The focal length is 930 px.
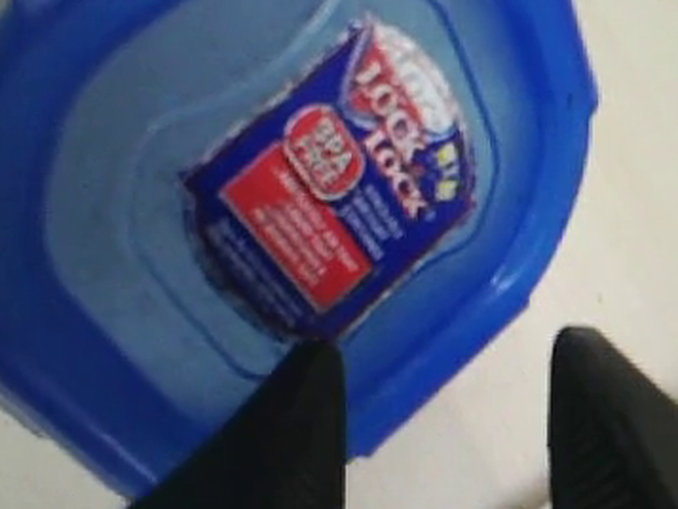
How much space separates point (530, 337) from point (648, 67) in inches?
3.41

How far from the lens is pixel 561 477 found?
0.360 feet

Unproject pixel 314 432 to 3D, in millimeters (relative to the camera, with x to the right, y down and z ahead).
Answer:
(-2, 18, 97)

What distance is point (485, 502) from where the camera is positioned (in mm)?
279

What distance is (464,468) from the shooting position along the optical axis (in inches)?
10.87

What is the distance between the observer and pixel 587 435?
9.5 cm

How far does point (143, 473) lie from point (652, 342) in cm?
20.3

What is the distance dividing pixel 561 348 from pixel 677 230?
18.4 centimetres

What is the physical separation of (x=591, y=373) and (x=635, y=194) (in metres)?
0.182

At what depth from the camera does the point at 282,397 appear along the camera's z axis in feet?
0.322

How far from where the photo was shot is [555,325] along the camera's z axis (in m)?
0.271

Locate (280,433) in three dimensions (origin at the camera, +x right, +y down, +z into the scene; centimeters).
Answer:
(-0.5, 1.7, 9.1)

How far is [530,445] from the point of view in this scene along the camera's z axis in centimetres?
28.0

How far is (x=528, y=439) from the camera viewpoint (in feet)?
0.915

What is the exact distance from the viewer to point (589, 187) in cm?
26.7

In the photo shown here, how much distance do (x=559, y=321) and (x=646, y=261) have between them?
3.3 centimetres

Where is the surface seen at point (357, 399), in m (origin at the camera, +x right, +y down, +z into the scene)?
(0.003, 0.019, 0.125)
